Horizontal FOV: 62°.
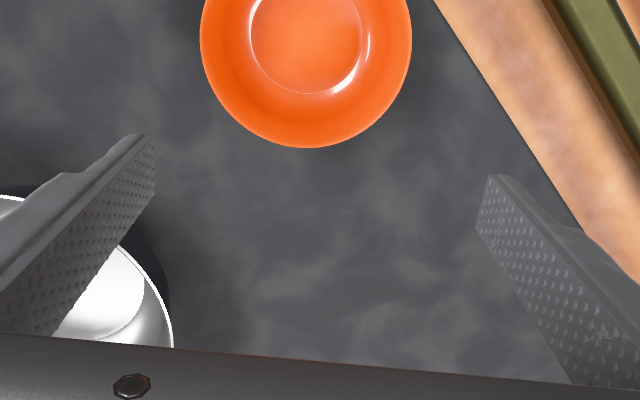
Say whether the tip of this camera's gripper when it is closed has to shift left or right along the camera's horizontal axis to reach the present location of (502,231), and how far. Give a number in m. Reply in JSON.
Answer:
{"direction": "right", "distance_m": 0.064}

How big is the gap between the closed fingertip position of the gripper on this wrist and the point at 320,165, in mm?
157

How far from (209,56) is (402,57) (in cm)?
10.6

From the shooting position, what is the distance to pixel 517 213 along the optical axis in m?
0.177

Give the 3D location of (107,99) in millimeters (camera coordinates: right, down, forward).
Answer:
(-138, -65, 344)

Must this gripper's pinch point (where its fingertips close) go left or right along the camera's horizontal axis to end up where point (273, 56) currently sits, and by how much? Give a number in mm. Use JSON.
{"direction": "left", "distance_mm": 29}

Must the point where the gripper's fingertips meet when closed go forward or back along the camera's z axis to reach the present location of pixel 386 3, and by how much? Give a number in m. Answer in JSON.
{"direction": "forward", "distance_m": 0.088}

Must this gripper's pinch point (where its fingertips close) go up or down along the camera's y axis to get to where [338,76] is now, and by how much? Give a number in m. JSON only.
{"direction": "up", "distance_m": 0.071}

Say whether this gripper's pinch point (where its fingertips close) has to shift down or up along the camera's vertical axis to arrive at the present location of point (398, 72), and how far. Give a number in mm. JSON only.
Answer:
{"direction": "up", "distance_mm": 65}

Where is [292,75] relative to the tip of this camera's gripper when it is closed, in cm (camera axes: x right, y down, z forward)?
(-1.8, -7.2, 12.5)

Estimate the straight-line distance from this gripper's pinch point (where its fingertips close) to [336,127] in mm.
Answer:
114

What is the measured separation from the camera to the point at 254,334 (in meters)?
0.420

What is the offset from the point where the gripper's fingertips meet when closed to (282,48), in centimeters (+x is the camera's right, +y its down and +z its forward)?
(-2.4, -8.7, 11.8)

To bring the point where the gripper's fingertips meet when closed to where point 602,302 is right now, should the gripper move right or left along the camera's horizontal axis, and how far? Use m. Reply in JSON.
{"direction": "right", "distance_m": 0.067}

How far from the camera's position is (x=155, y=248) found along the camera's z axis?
0.388 meters

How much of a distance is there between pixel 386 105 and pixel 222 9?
0.106m

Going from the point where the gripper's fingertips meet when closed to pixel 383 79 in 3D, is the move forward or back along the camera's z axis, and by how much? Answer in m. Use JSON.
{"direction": "forward", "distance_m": 0.103}

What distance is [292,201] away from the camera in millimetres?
375

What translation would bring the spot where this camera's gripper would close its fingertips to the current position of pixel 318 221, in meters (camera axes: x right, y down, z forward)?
(-0.001, 0.022, 0.173)

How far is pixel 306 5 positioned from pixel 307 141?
0.083m
